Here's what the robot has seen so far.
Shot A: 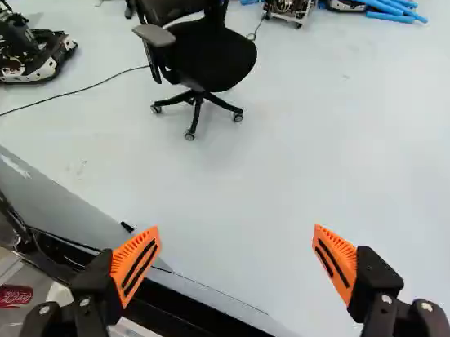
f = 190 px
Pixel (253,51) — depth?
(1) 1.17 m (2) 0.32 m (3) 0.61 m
(1) 1.17 m
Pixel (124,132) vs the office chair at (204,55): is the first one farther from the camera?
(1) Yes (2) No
(1) Yes
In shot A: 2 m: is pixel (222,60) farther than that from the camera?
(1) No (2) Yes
(1) No
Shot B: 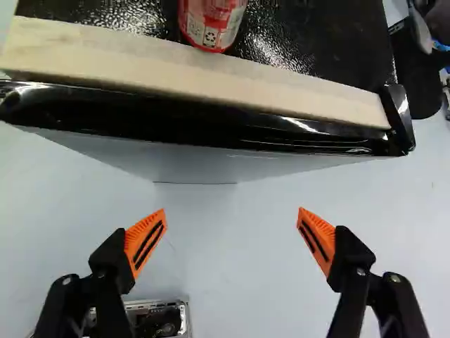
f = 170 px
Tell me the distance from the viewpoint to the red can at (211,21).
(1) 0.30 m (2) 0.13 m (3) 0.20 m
(2) 0.13 m
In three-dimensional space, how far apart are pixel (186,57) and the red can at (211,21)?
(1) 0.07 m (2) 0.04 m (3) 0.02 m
(2) 0.04 m
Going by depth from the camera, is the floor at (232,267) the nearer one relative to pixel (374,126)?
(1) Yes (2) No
(2) No
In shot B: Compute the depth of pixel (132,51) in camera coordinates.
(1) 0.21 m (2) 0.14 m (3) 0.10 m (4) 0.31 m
(2) 0.14 m
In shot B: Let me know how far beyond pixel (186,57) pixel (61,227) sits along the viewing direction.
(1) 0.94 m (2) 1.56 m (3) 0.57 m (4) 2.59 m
(3) 0.57 m
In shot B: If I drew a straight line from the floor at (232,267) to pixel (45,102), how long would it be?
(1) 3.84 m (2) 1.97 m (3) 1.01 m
(3) 1.01 m
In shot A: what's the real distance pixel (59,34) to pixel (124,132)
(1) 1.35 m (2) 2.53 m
(1) 1.35 m
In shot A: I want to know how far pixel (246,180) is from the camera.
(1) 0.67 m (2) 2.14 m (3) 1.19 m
(3) 1.19 m
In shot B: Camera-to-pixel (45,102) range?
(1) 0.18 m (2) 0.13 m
(2) 0.13 m
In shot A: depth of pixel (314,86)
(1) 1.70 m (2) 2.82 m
(1) 1.70 m
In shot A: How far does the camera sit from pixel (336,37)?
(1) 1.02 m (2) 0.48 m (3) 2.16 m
(3) 2.16 m
